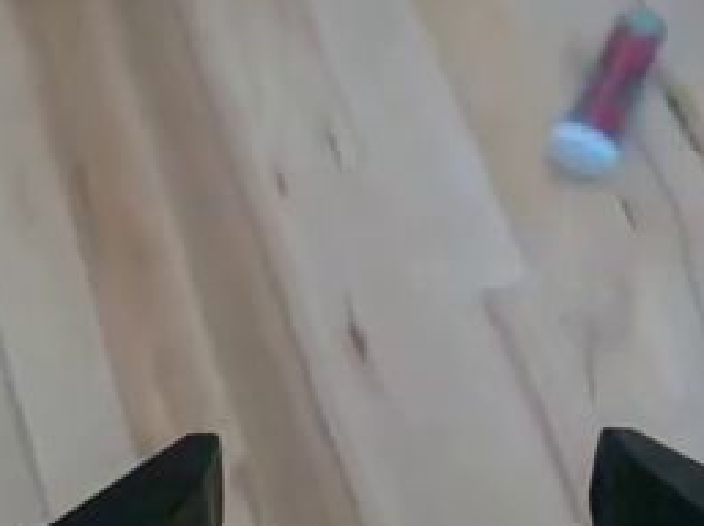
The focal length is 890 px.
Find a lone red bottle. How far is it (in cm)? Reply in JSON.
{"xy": [606, 89], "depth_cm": 34.6}
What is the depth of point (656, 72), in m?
0.359
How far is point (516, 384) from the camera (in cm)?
34.5
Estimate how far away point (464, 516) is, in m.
0.339
